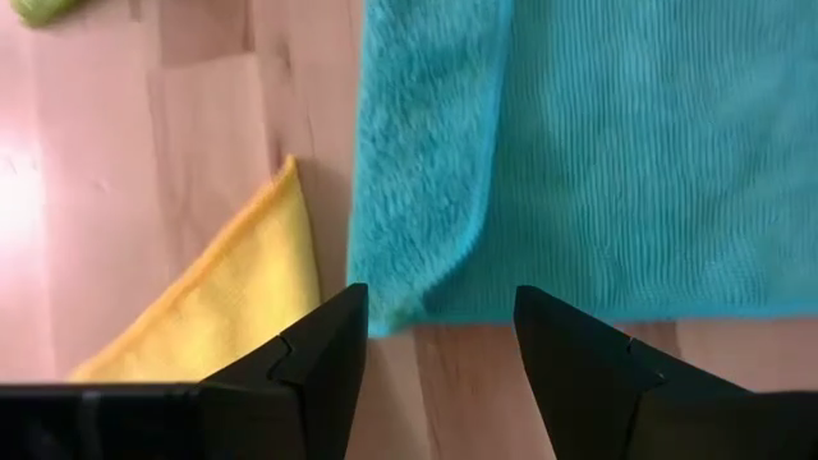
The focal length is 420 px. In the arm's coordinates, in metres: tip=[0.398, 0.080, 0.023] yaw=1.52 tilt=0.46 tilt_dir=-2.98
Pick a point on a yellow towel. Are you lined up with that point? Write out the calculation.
Yellow towel: at (246, 291)
Going straight down, the gripper lands at: (451, 298)
Gap right in the image ≈ -0.072 m
Gap up in the image ≈ 0.002 m
Image right, in the arm's axes = (cos(yaw), sin(yaw)) = (cos(1.52), sin(1.52)) = (0.051, 0.999)
Image up, in the arm's axes = (-sin(yaw), cos(yaw)) = (-0.999, 0.051)
Move = gap right × image right + gap up × image up = -0.072 × (0.051, 0.999) + 0.002 × (-0.999, 0.051) = (-0.006, -0.072) m
New position = tip + move = (0.398, 0.080) + (-0.006, -0.072) = (0.392, 0.008) m
Distance to move = √((-0.006)² + (-0.072)²) = 0.072 m
Lined up (within 0.02 m)? 0.072 ≥ 0.02, so no
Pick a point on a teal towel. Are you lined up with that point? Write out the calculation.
Teal towel: at (586, 148)
Going straight down, the gripper lands at: (451, 298)
Gap right in the image ≈ 0.047 m
Gap up in the image ≈ 0.051 m
Image right, in the arm's axes = (cos(yaw), sin(yaw)) = (cos(1.52), sin(1.52)) = (0.051, 0.999)
Image up, in the arm's axes = (-sin(yaw), cos(yaw)) = (-0.999, 0.051)
Move = gap right × image right + gap up × image up = 0.047 × (0.051, 0.999) + 0.051 × (-0.999, 0.051) = (-0.049, 0.050) m
New position = tip + move = (0.398, 0.080) + (-0.049, 0.050) = (0.349, 0.130) m
Distance to move = √((-0.049)² + 0.050²) = 0.070 m
Lined up (within 0.02 m)? 0.070 ≥ 0.02, so no
